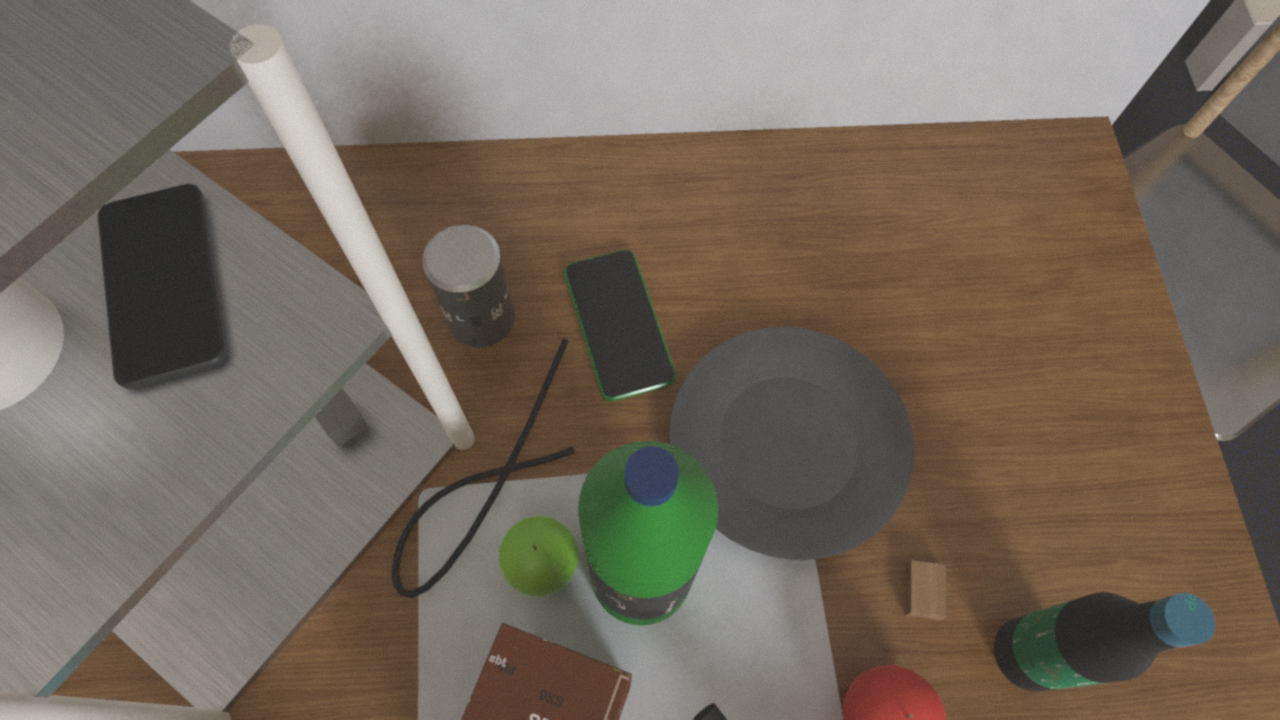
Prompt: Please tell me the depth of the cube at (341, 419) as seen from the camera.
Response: 77.3 centimeters.

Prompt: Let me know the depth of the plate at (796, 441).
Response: 81.4 centimeters.

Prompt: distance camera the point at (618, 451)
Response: 55.8 centimeters.

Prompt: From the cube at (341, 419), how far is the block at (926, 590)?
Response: 52.5 centimeters.

